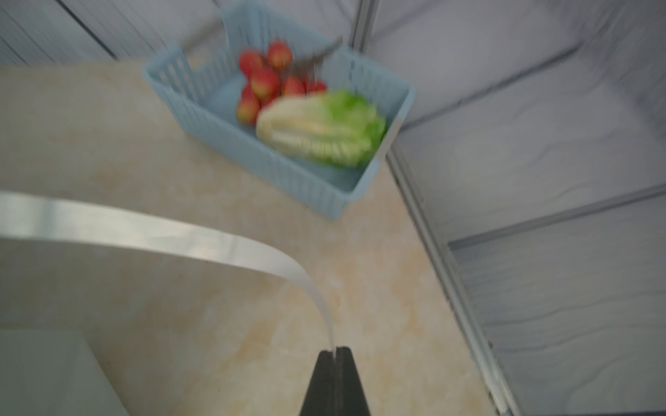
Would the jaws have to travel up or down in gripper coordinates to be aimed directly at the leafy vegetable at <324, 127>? up
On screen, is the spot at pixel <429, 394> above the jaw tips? no
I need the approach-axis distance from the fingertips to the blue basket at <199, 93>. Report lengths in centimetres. 29.9 cm
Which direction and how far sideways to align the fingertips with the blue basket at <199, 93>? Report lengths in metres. left 0.184 m
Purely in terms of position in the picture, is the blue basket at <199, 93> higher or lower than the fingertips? higher
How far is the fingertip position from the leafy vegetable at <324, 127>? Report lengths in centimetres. 26.6 cm
